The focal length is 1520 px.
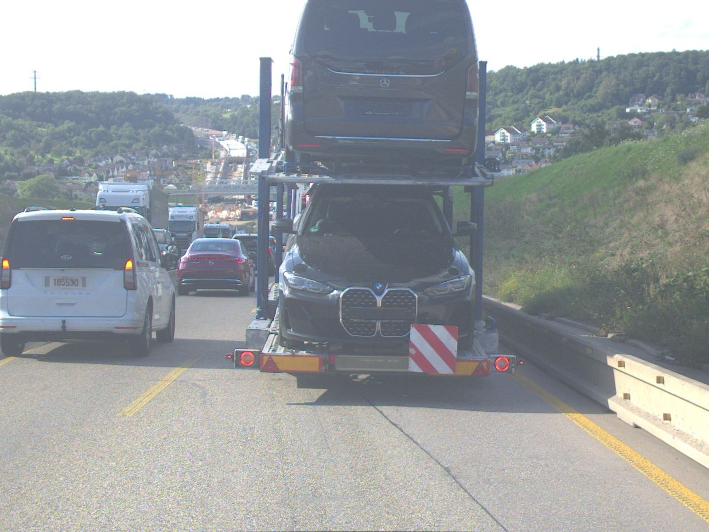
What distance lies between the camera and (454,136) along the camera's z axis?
13801 millimetres

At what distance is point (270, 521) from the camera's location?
8063mm

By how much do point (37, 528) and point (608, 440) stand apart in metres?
4.99

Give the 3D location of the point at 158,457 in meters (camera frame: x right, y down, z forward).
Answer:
(-1.34, 1.30, 10.38)

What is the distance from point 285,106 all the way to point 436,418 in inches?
215

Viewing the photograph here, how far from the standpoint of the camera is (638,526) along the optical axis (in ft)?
26.3

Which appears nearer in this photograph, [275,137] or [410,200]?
[410,200]

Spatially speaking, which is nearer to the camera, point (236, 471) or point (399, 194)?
point (236, 471)

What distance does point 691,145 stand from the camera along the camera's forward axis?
62.2 m

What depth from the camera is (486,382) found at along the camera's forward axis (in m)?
13.3

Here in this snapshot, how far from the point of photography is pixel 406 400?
13.9 metres

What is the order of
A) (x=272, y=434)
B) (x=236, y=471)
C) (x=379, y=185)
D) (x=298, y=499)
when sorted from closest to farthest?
(x=298, y=499), (x=236, y=471), (x=272, y=434), (x=379, y=185)

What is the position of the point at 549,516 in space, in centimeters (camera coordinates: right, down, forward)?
(107, 137, 835)

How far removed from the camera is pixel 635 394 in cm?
1289

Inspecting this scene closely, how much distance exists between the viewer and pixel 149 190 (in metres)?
73.0

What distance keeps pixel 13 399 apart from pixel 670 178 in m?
42.3

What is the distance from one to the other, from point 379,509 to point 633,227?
44308 millimetres

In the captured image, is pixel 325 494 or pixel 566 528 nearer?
pixel 566 528

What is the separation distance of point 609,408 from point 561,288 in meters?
19.5

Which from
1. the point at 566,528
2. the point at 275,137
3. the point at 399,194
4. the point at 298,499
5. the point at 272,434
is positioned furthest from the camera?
the point at 275,137

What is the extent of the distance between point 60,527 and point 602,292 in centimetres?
2261

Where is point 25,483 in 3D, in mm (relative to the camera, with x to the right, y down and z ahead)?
(-1989, 1305, 9178)

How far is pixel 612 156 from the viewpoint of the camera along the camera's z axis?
7601 centimetres
